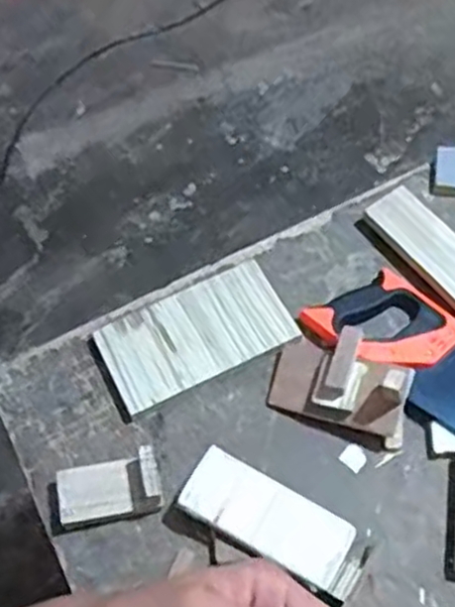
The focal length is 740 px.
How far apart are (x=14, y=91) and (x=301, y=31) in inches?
36.10

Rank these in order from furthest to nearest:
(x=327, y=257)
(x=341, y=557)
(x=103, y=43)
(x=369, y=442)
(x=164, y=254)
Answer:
(x=103, y=43) → (x=164, y=254) → (x=327, y=257) → (x=369, y=442) → (x=341, y=557)

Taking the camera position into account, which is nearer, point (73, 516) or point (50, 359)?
point (73, 516)

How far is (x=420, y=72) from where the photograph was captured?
224.0 cm

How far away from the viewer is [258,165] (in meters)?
2.102

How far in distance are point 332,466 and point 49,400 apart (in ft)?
1.059

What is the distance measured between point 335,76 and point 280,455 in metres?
1.714

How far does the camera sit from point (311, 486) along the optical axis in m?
0.771

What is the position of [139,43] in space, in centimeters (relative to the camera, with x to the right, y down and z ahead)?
(-28.7, -83.3, 240.2)

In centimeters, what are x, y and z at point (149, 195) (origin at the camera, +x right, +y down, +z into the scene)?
(-21.9, -29.5, 204.7)

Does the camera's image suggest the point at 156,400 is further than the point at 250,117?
No

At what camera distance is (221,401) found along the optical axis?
809 millimetres

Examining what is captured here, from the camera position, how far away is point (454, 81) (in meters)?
2.220

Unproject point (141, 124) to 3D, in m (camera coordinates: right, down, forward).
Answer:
(-0.255, -0.522, 2.181)

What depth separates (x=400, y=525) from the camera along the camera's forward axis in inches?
28.88

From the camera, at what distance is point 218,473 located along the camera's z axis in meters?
0.740

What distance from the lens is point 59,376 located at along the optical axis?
83.9cm

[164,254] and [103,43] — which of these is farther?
[103,43]

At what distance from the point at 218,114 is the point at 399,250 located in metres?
1.410

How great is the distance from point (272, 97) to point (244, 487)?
1687 mm

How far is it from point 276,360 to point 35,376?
279 millimetres

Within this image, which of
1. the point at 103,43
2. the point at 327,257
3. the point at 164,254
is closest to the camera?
the point at 327,257

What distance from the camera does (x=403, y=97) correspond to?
2.210m
